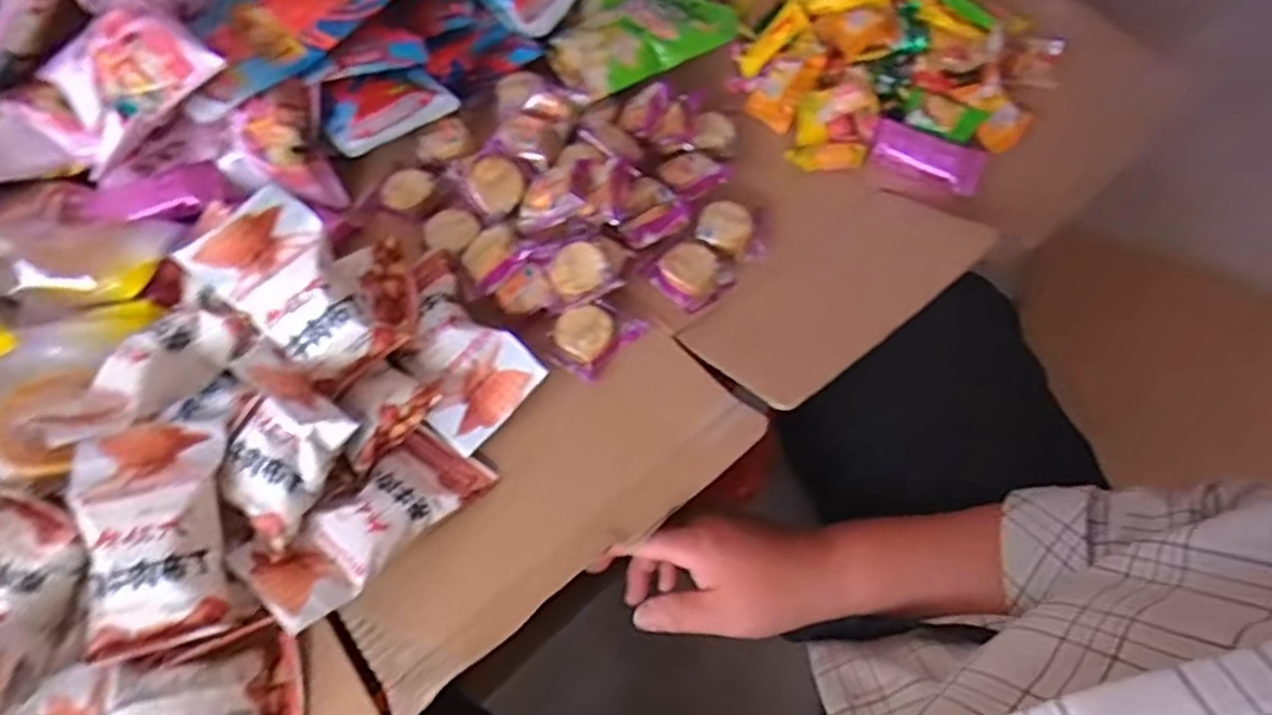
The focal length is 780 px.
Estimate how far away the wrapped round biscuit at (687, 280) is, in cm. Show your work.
Opposite edges: (661, 254), (717, 298)
Real size ≈ 5.2 cm
Size in pixels = √((717 - 661)² + (298 - 254)²) = 71 px
Distance from the camera = focal length × real size / size in pixels = 780 × 5.2 / 71 = 57.1 cm
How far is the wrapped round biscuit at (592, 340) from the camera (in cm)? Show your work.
Opposite edges: (558, 362), (615, 309)
Real size ≈ 5.5 cm
Size in pixels = √((615 - 558)² + (362 - 309)²) = 78 px
Distance from the camera = focal length × real size / size in pixels = 780 × 5.5 / 78 = 55.0 cm
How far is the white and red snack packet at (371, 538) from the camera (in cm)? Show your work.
Opposite edges: (258, 597), (475, 458)
Real size ≈ 15.7 cm
Size in pixels = √((475 - 258)² + (597 - 458)²) = 258 px
Distance from the camera = focal length × real size / size in pixels = 780 × 15.7 / 258 = 47.5 cm
